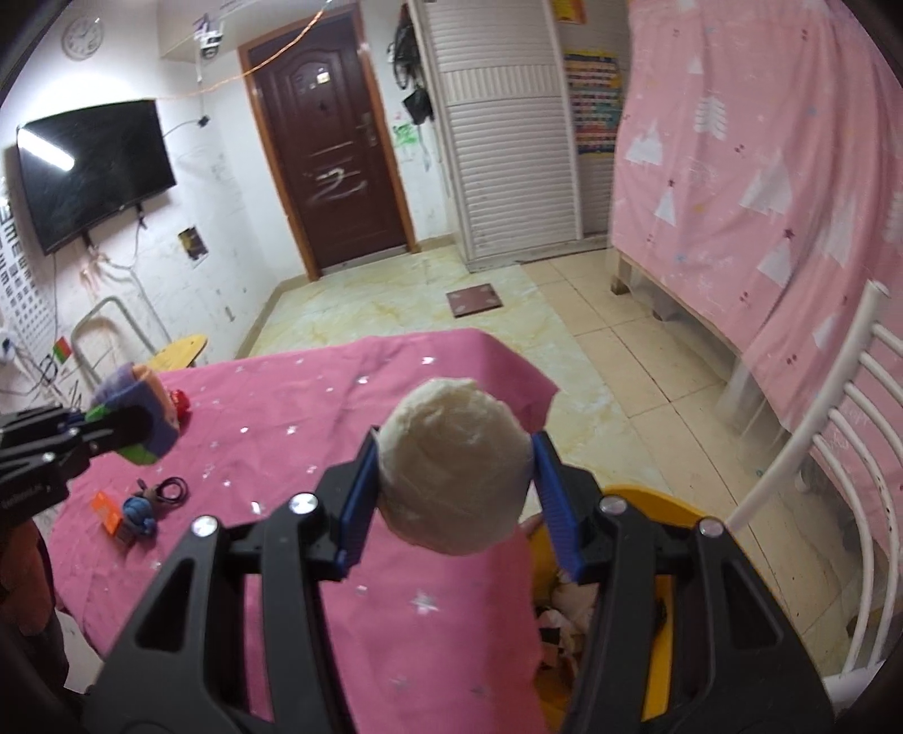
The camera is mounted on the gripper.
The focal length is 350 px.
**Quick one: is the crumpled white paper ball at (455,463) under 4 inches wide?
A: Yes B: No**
A

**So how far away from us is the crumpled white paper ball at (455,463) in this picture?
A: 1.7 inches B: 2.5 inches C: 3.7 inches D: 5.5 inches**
C

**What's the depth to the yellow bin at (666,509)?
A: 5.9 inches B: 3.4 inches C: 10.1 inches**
C

